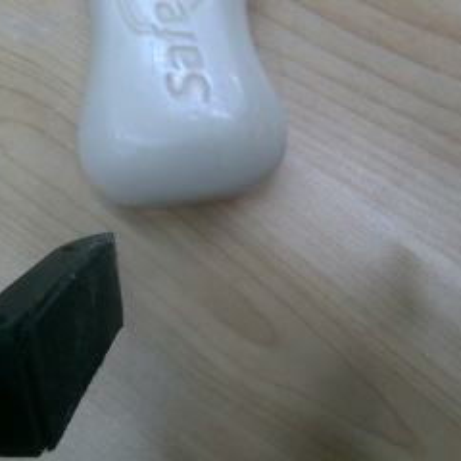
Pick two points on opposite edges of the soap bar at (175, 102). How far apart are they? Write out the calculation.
True span ≈ 4.5 cm
Edge pixels: (85, 102), (279, 102)
Span in the image = 279 - 85 = 194 px
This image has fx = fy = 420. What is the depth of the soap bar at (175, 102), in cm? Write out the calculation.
Distance from the camera = focal length * true span / span in the image = 420 * 4.5 / 194 = 9.7 cm
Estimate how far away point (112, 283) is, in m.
0.090
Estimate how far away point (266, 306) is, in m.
0.118
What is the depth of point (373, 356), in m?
0.117
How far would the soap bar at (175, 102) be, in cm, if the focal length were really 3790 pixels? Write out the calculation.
Distance from the camera = focal length * true span / span in the image = 3790 * 4.5 / 194 = 87.9 cm
